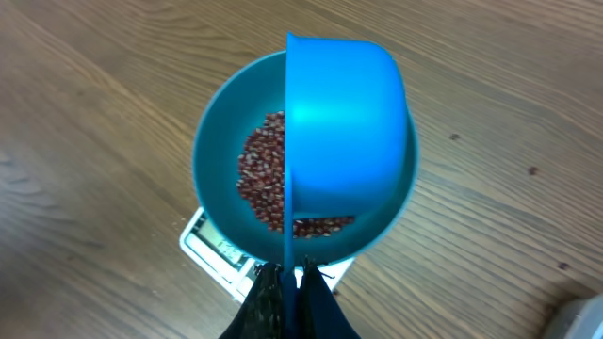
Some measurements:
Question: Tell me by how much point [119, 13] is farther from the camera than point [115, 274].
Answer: about 84 mm

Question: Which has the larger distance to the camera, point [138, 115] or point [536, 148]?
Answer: point [138, 115]

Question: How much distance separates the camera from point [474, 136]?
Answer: about 307 mm

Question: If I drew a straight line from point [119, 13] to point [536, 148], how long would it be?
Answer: about 533 mm

